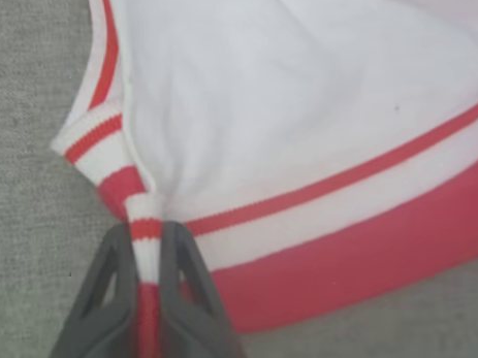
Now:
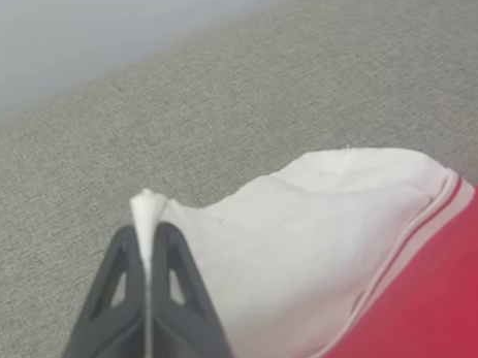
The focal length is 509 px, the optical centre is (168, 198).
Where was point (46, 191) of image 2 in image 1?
out of view
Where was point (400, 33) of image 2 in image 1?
out of view
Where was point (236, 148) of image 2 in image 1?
out of view
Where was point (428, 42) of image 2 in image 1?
out of view
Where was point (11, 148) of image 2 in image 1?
out of view
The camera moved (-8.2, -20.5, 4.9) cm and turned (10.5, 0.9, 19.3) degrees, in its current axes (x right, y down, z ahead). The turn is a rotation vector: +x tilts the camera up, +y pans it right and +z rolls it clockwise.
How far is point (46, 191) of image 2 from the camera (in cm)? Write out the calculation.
Same point in image 1: out of view, so can't triangulate
Depth by eye ≈ 29.0 cm
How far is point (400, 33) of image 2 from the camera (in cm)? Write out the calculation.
Same point in image 1: out of view, so can't triangulate
Depth by eye ≈ 34.3 cm
